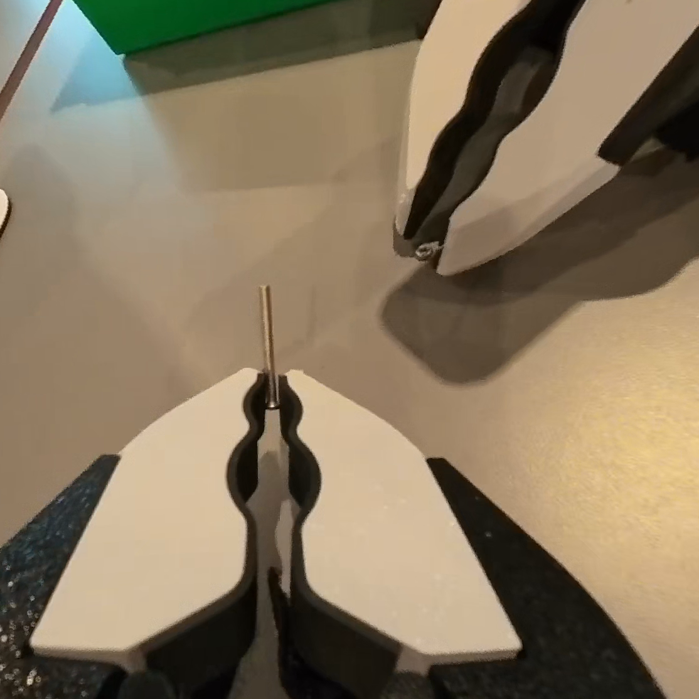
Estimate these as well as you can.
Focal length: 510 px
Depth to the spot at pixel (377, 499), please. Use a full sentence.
The distance from the camera to the spot at pixel (377, 499) is 3.4 inches.
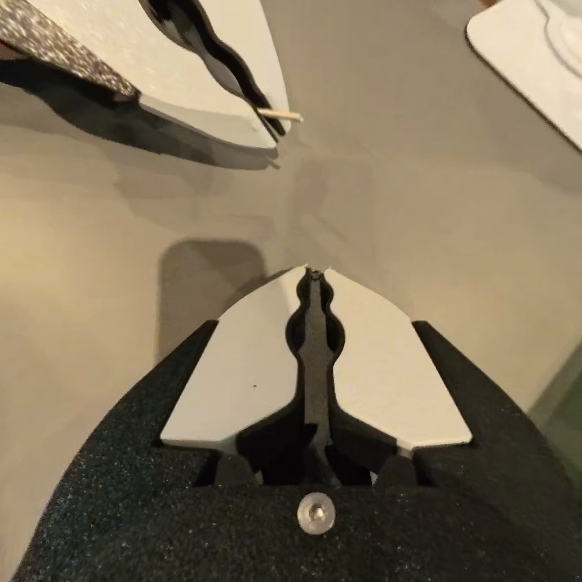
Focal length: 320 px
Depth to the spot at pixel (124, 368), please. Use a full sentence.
The distance from the camera to the spot at pixel (124, 368) is 5.4 inches.
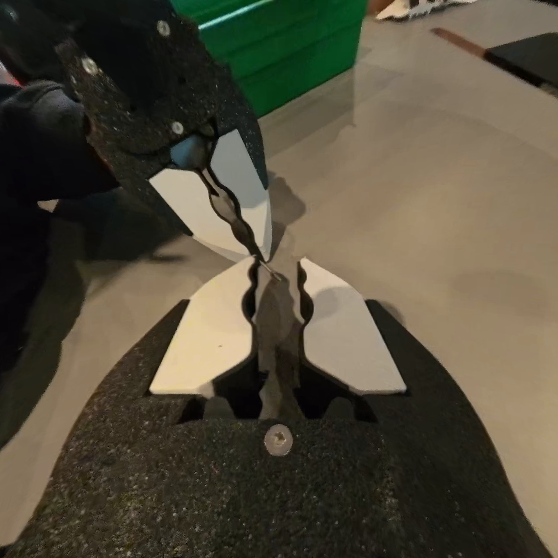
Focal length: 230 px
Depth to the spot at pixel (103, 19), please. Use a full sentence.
The distance from the camera to the spot at pixel (103, 19) is 4.2 inches.
